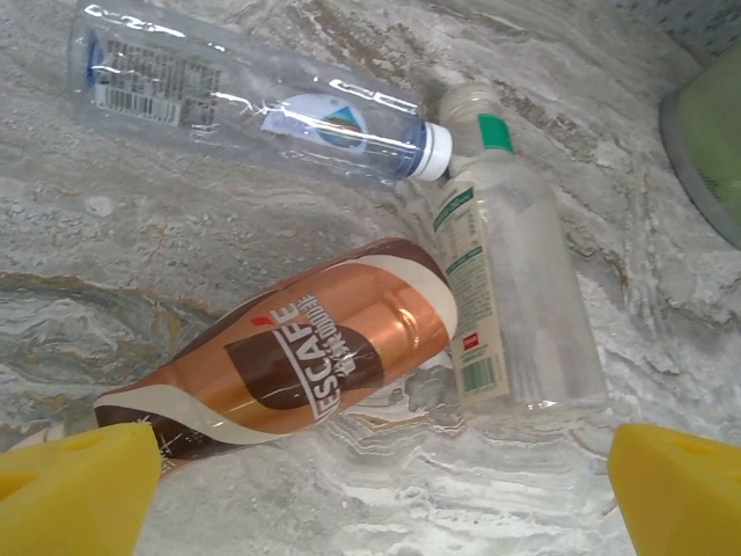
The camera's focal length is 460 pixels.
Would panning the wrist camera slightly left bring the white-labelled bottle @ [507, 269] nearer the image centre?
No
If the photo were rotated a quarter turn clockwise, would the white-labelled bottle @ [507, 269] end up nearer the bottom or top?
Bottom
